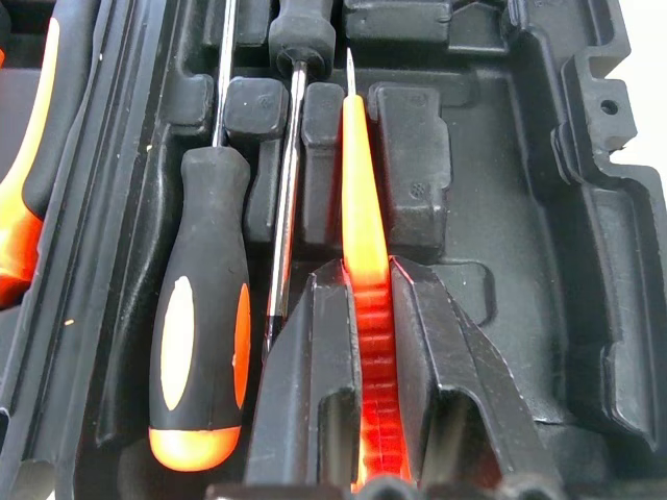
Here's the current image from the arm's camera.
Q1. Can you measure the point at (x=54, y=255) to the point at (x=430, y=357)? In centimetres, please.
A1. 9.4

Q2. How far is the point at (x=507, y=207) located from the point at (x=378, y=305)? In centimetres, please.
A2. 6.7

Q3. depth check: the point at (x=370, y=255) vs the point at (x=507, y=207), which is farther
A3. point at (x=507, y=207)

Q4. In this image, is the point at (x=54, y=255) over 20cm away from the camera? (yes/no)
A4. no

